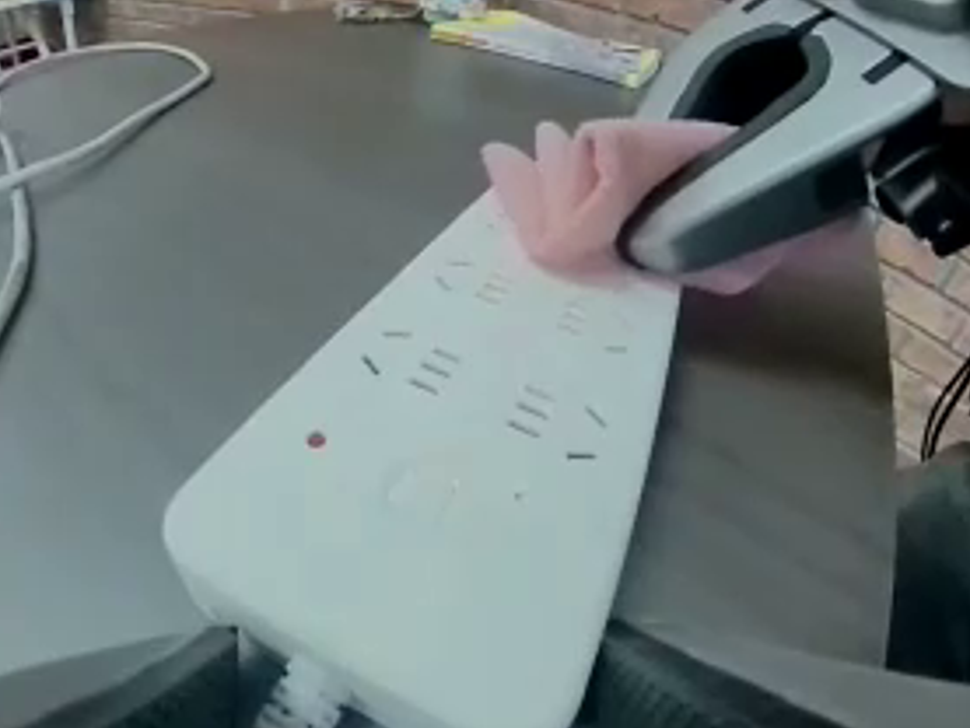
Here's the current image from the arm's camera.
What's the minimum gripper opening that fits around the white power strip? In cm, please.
8.3 cm

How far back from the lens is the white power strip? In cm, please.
11.6 cm

